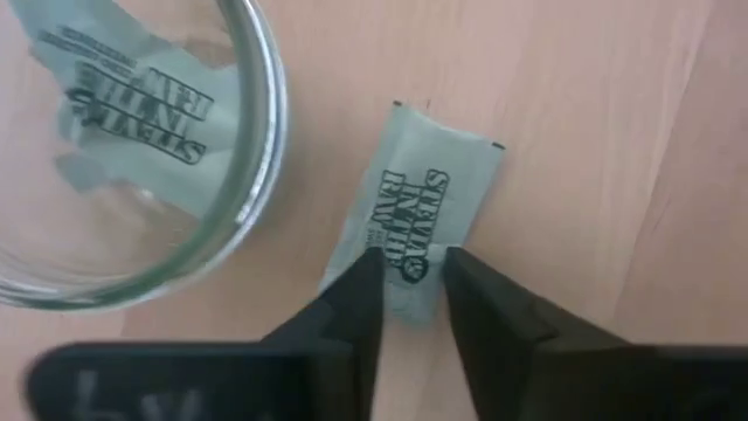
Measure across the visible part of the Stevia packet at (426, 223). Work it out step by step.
True size ≈ 3.4 cm
Opposite edges: (355, 194), (466, 239)
Apparent size = √((466 - 355)² + (239 - 194)²) = 120 px
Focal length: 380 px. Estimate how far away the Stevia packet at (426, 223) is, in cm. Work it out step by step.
Distance = focal length × true size / apparent size = 380 × 3.4 / 120 = 10.8 cm
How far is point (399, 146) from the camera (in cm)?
10.6
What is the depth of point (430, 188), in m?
0.11
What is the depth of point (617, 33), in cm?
10.3
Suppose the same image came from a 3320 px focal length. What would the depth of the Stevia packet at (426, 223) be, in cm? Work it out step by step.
Distance = focal length × true size / apparent size = 3320 × 3.4 / 120 = 94.1 cm
